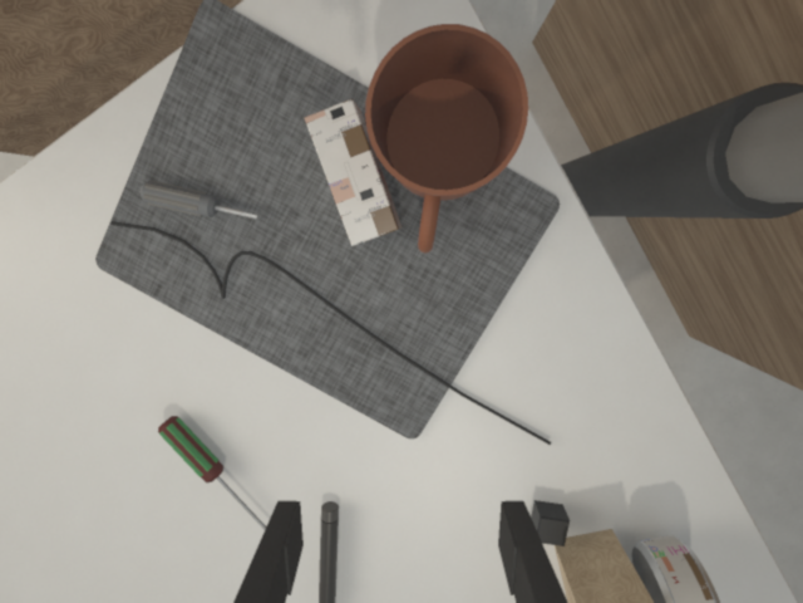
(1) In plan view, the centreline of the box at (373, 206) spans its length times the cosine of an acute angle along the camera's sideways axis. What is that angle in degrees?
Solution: 70 deg
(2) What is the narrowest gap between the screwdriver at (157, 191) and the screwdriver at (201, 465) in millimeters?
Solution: 172 millimetres
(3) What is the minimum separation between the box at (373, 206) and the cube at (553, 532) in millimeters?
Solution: 255 millimetres
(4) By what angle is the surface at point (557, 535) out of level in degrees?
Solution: 0 deg
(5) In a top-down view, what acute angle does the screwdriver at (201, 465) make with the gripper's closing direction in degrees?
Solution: 50 deg
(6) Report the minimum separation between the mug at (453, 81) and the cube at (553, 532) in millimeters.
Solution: 235 millimetres
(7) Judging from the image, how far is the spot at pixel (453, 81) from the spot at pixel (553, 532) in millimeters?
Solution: 358 millimetres
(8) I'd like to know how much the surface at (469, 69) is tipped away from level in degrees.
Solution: 90 deg
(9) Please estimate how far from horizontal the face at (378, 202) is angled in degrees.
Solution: 0 deg
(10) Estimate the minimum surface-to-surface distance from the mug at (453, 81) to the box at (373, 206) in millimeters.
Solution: 6 millimetres
